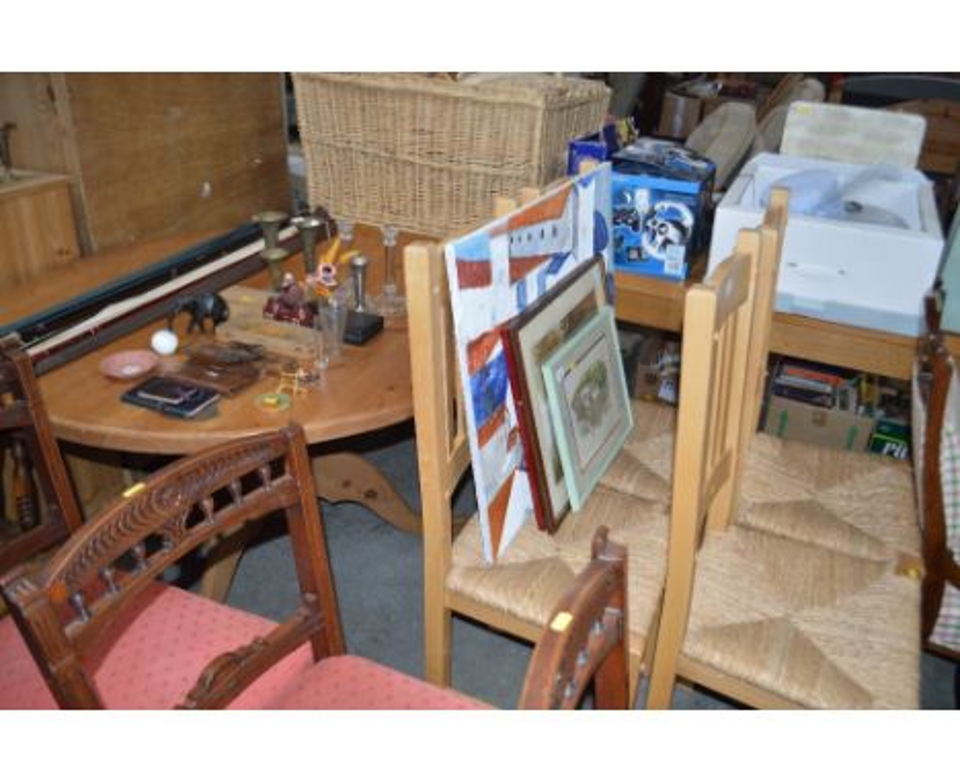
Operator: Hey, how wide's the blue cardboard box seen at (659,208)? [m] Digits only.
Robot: 0.2
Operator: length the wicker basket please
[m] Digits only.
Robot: 0.7
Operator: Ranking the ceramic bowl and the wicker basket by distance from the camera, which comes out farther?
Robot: wicker basket
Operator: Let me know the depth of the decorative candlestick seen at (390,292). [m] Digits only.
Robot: 2.8
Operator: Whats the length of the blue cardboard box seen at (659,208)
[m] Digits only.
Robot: 0.3
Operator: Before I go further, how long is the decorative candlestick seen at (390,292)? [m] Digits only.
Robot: 0.2
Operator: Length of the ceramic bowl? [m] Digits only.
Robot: 0.1
